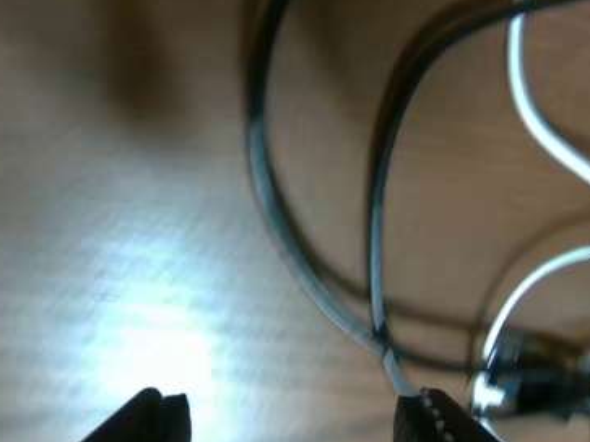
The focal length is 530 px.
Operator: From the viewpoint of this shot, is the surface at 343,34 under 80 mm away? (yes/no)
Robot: No.
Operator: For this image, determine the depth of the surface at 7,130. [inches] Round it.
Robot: About 5 in.
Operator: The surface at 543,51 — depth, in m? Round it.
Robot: About 0.15 m.
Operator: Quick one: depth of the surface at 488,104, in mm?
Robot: About 155 mm.
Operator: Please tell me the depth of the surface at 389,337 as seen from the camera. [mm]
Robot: About 177 mm.
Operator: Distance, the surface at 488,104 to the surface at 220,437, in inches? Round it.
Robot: About 5 in.
